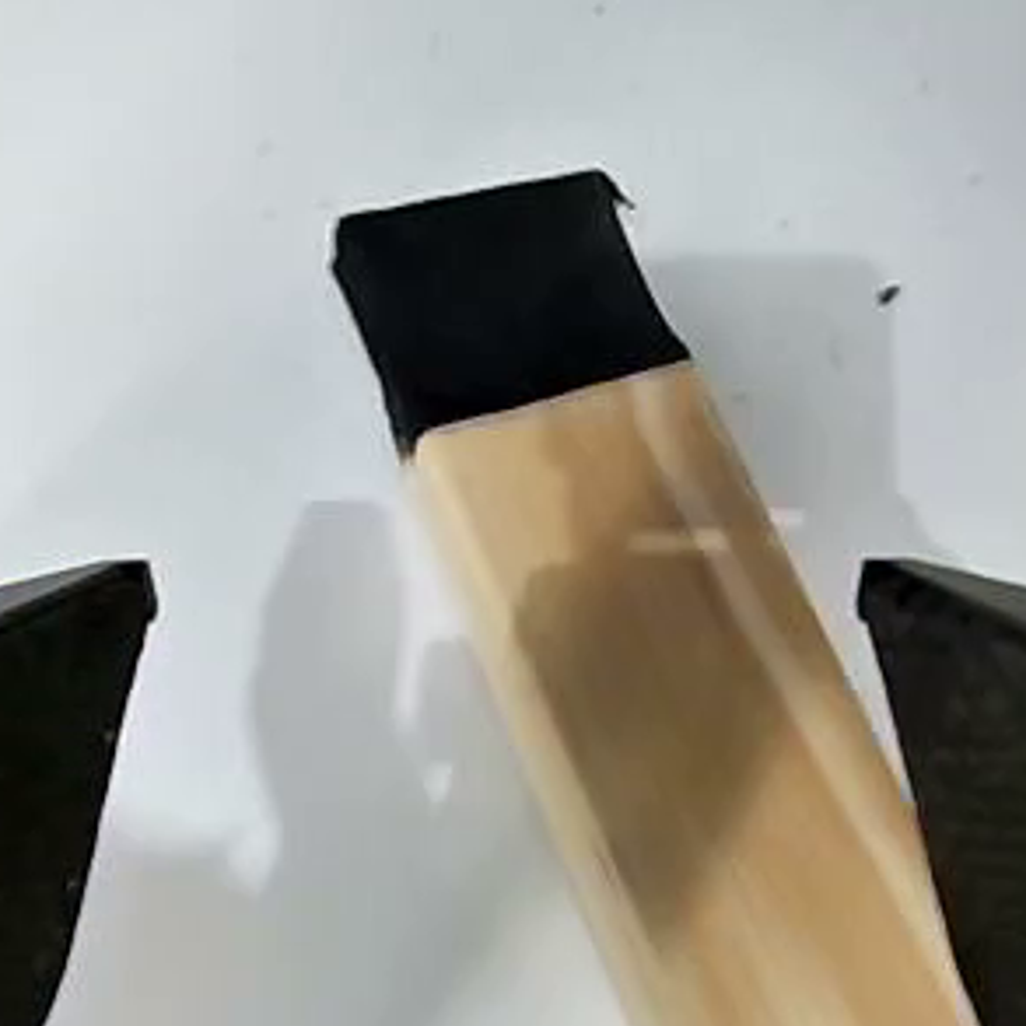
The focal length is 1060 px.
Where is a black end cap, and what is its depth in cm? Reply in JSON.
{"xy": [488, 299], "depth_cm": 14.8}
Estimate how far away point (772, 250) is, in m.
0.15
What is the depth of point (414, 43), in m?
0.15
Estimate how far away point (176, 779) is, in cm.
13.0
